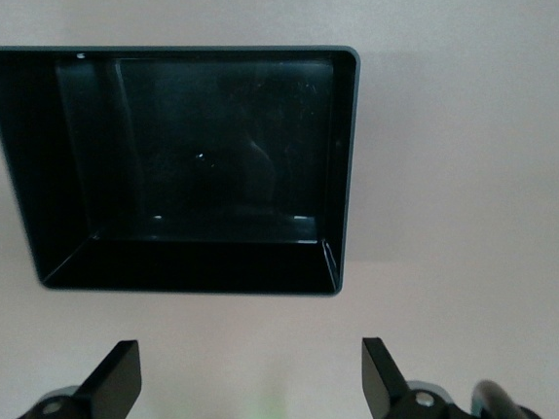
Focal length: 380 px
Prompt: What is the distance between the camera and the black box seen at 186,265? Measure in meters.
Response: 0.442 meters

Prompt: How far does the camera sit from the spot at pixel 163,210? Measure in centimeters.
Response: 47.8 centimeters

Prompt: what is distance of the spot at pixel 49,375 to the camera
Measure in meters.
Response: 0.590 meters

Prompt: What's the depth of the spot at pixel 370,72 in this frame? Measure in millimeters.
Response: 404 millimeters

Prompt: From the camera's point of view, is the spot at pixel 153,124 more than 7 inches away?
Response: Yes

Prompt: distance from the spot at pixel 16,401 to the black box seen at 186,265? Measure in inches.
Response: 17.5 inches

